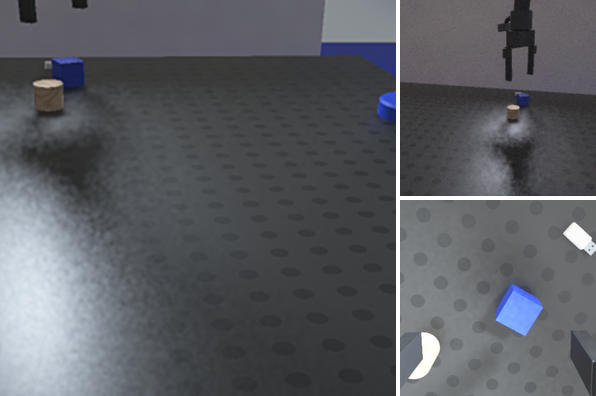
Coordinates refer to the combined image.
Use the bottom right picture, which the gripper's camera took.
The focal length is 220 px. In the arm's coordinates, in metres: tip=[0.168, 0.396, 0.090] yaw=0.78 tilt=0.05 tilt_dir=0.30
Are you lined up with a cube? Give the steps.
Cube: pixel (518, 309)
Where the gripper would land: (499, 302)
Error right in the picture ≈ 0.019 m
Error up in the picture ≈ 0.002 m
Picture right, in the arm's axes = (cos(yaw), sin(yaw)) = (cos(0.78), sin(0.78)) = (0.711, 0.703)
Picture up, in the arm's axes = (-sin(yaw), cos(yaw)) = (-0.703, 0.711)
Move = error right × picture right + error up × picture up = 0.019 × (0.711, 0.703) + 0.002 × (-0.703, 0.711) = (0.012, 0.015) m
New position = tip + move = (0.168, 0.396) + (0.012, 0.015) = (0.180, 0.411) m
Length of the move = √(0.012² + 0.015²) = 0.019 m
Lined up (within 0.02 m)? 0.019 < 0.02, so yes
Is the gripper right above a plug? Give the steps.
Plug: pixel (580, 239)
Where the gripper would land: (499, 302)
Error right in the picture ≈ 0.085 m
Error up in the picture ≈ 0.068 m
Picture right, in the arm's axes = (cos(yaw), sin(yaw)) = (cos(0.78), sin(0.78)) = (0.711, 0.703)
Picture up, in the arm's axes = (-sin(yaw), cos(yaw)) = (-0.703, 0.711)
Move = error right × picture right + error up × picture up = 0.085 × (0.711, 0.703) + 0.068 × (-0.703, 0.711) = (0.013, 0.108) m
New position = tip + move = (0.168, 0.396) + (0.013, 0.108) = (0.181, 0.504) m
Length of the move = √(0.013² + 0.108²) = 0.109 m
Lined up (within 0.02 m)? 0.109 ≥ 0.02, so no
